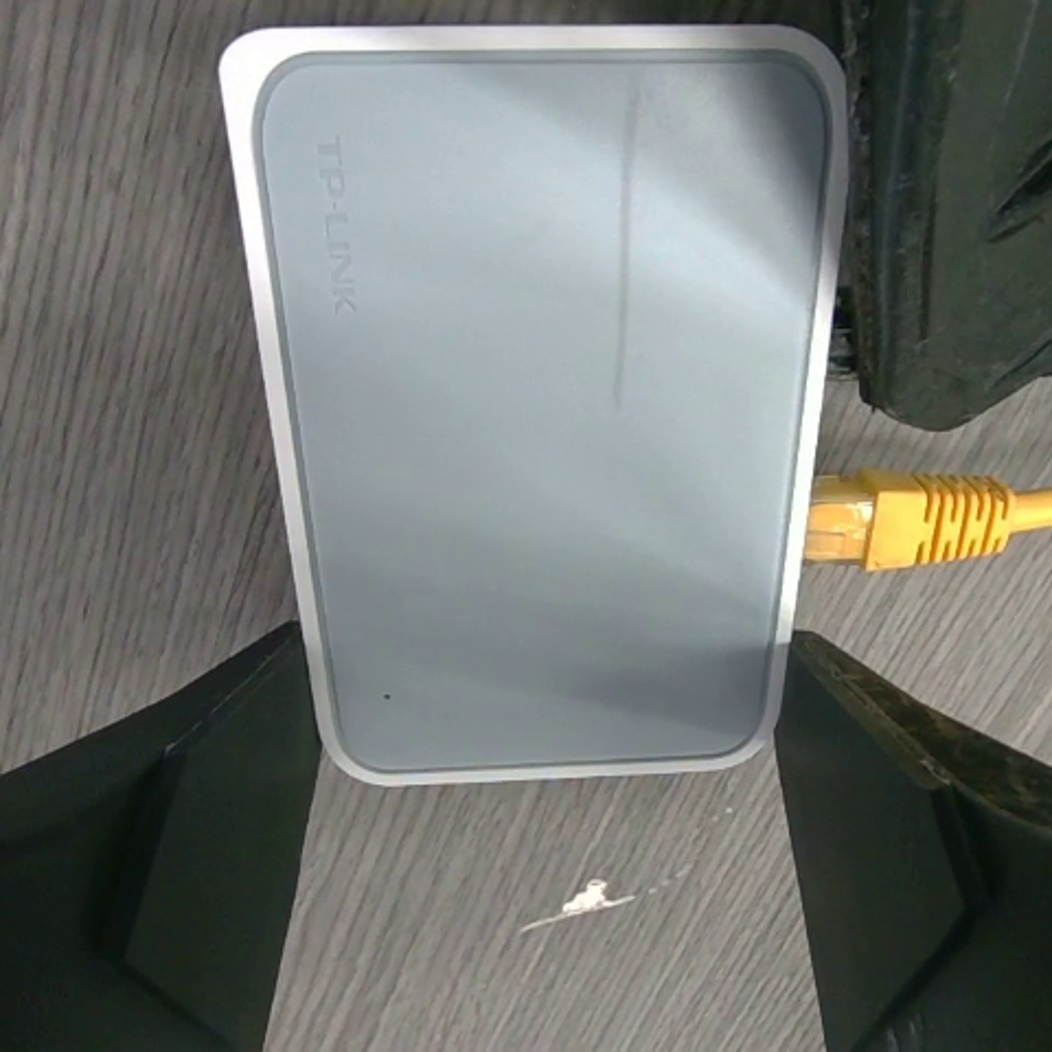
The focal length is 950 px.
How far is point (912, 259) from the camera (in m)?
0.098
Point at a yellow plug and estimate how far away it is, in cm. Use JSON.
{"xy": [893, 520], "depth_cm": 13.8}
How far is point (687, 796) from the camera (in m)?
0.184
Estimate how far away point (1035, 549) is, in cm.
17.2
